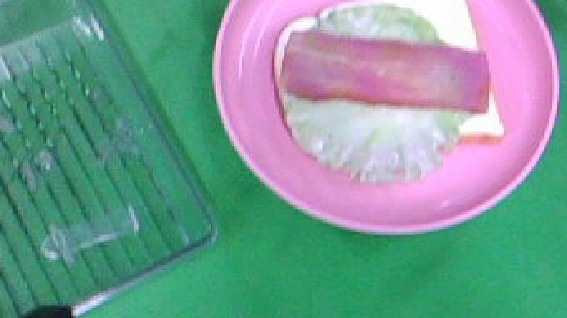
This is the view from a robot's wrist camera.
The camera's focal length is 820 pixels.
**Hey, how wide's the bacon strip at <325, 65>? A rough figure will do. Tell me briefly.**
The real width of the bacon strip at <325, 65> is roughly 4 cm.

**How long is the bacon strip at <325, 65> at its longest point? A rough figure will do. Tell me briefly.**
From one end to the other, the bacon strip at <325, 65> is roughly 12 cm.

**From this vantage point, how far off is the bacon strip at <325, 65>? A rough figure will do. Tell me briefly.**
The bacon strip at <325, 65> appears at a camera distance of 49 cm.

